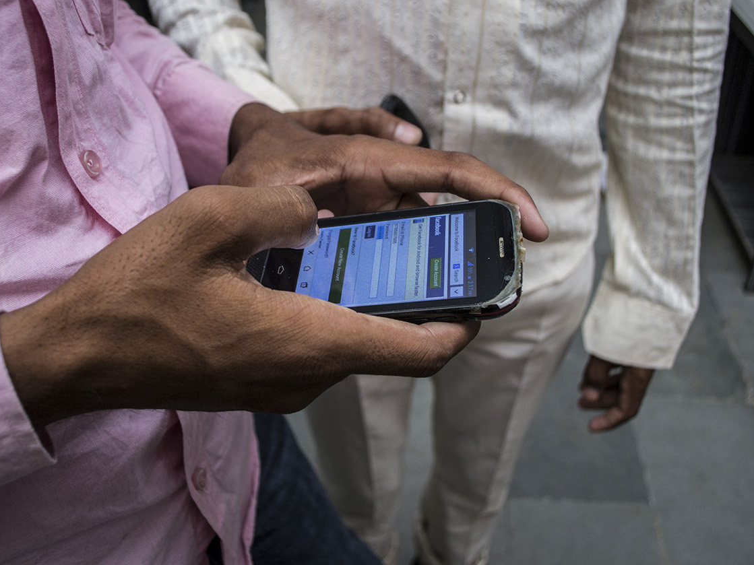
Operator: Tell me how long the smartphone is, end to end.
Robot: That's around 113 mm.
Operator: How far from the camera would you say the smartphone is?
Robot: Estimated at 327 mm.
